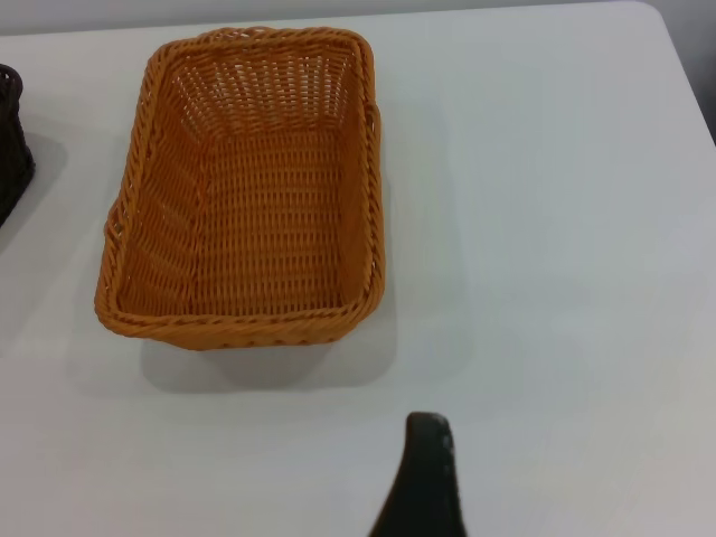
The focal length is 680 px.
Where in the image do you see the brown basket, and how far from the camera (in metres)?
[252, 190], 0.606 metres

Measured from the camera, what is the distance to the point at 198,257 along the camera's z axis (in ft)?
1.866

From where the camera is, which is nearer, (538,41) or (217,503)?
(217,503)

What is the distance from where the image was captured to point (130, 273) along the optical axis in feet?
1.594

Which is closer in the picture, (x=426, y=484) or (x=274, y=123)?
(x=426, y=484)

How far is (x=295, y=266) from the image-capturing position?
55.9 centimetres

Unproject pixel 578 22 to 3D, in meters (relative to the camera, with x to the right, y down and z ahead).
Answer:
(0.230, -0.255, 0.696)

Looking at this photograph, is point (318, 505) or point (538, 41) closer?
point (318, 505)

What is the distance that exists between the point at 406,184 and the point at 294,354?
0.615 ft

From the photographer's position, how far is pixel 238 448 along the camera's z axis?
49.1 cm

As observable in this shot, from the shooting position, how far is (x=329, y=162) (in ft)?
2.024

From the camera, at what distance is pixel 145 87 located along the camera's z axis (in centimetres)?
57.0

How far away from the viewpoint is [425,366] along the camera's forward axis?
51.2cm

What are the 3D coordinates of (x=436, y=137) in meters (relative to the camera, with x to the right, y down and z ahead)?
(0.078, -0.127, 0.630)

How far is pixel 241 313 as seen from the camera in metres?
0.540

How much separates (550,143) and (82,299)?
0.428 metres

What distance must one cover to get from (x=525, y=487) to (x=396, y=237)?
0.732 feet

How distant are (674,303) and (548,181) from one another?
145 mm
